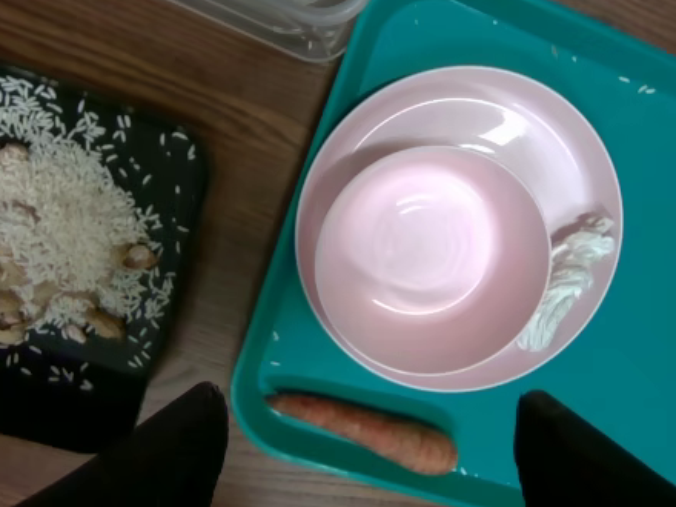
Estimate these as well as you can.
Input: Could you say which is larger in real life, the plate at 483,109 or the pink bowl at 430,265?
Options: the pink bowl | the plate
Output: the plate
Input: On screen, must the plate at 483,109 move down or up to reach the pink bowl at 430,265?
Options: down | up
Output: down
Input: Down or up: in the picture, where is the carrot compared with the plate at 483,109?
Options: down | up
Output: down
Input: Which side of the image should the plate at 483,109 move toward to become horizontally centred?
Options: right | left
Output: left
